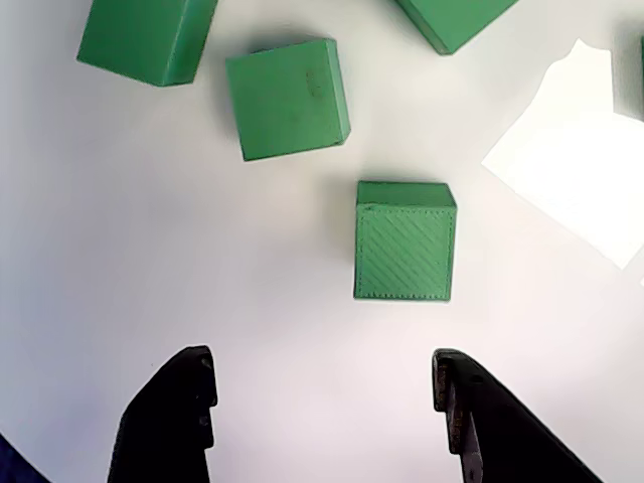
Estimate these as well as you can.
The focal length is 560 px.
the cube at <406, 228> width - 22mm.
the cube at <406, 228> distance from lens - 121mm.
